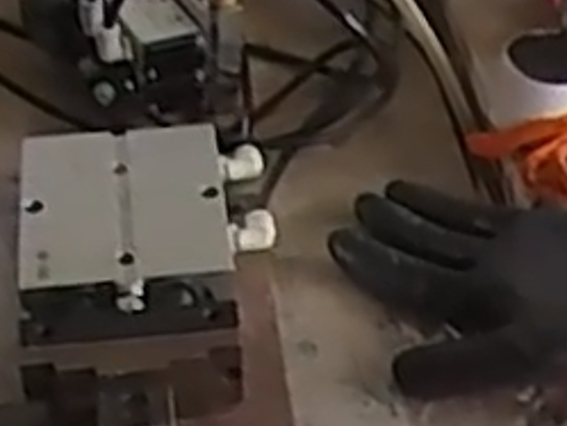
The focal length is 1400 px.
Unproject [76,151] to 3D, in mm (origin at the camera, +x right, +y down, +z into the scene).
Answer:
(-104, -31, 715)

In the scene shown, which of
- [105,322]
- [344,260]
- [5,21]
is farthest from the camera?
[5,21]

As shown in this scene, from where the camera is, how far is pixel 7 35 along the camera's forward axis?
84.2cm

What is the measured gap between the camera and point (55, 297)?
64.0 cm

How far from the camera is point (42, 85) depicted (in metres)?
0.820

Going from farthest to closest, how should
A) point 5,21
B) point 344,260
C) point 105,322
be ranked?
point 5,21 → point 344,260 → point 105,322

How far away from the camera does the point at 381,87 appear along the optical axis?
794 mm

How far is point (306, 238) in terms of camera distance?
2.413 feet

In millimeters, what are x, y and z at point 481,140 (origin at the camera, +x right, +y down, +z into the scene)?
(106, -39, 748)

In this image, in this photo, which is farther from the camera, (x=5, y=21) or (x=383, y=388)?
(x=5, y=21)

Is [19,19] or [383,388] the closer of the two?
[383,388]

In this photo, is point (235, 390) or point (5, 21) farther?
point (5, 21)

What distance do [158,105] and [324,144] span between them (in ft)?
0.315

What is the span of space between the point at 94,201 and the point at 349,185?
0.491 feet

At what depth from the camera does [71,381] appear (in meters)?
0.602

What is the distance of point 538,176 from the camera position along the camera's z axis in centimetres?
72.9

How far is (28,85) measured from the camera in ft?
2.694

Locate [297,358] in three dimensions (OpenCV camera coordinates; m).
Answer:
(0.007, 0.070, 0.671)

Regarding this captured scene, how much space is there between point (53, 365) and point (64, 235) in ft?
0.287

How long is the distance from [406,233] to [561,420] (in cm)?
14.3

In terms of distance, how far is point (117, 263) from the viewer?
64.7 cm

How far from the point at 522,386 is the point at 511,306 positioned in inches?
1.69

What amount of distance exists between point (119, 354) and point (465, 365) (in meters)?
0.160
